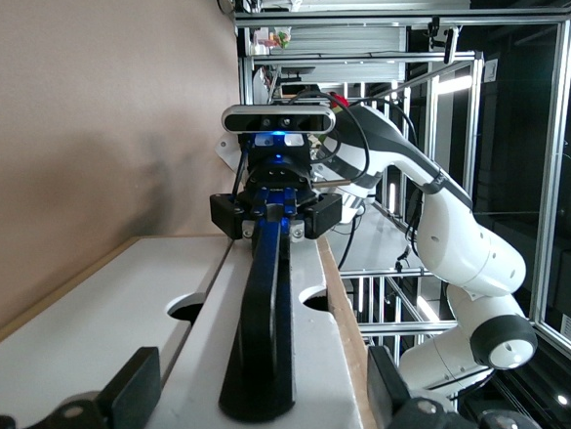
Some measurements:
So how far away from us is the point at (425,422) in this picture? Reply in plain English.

Measured from the camera, the point at (425,422) is 99 mm away.

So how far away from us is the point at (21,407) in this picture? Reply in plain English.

Measured from the camera, the point at (21,407) is 163 mm away.

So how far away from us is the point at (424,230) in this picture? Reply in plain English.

Measured from the camera, the point at (424,230) is 613 mm away.

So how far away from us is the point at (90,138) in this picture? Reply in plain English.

Measured from the camera, the point at (90,138) is 327 mm away.

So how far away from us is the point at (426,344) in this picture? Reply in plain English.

Measured from the camera, the point at (426,344) is 741 mm away.

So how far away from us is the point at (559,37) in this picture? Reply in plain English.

Measured from the camera, the point at (559,37) is 1331 mm away.

